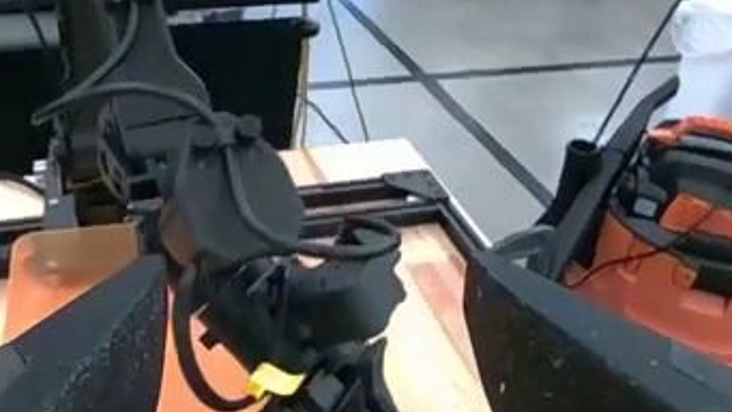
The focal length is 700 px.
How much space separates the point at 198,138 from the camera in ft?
1.060

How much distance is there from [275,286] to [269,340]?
29 mm

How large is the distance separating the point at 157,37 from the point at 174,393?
11.78 inches

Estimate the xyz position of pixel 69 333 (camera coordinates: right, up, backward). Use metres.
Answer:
(-0.032, -0.014, -0.074)

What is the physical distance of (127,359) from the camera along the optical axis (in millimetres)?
81

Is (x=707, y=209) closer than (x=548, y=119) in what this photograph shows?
Yes

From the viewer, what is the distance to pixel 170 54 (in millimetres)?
413

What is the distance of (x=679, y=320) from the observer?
5.237 feet

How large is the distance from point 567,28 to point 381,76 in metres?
1.305

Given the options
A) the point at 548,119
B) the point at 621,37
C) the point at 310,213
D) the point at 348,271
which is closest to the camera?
the point at 348,271

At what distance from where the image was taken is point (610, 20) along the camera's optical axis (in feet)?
13.393

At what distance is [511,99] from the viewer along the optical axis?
123.17 inches

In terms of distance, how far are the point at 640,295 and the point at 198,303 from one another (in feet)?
4.622

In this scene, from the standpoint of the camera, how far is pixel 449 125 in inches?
113.36

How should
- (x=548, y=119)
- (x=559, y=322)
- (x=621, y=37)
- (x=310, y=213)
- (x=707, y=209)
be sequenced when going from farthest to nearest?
(x=621, y=37)
(x=548, y=119)
(x=707, y=209)
(x=310, y=213)
(x=559, y=322)

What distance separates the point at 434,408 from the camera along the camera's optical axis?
0.596 meters

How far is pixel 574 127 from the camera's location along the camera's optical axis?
9.734 feet

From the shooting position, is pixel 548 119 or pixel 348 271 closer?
pixel 348 271

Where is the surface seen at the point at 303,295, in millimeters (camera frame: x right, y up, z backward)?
(-34, -47, -377)

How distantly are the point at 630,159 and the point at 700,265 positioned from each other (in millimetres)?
271

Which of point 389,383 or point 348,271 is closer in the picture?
point 348,271

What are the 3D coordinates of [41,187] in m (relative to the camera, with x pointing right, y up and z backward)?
(-0.375, 0.020, -0.766)

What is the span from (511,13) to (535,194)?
74.54 inches
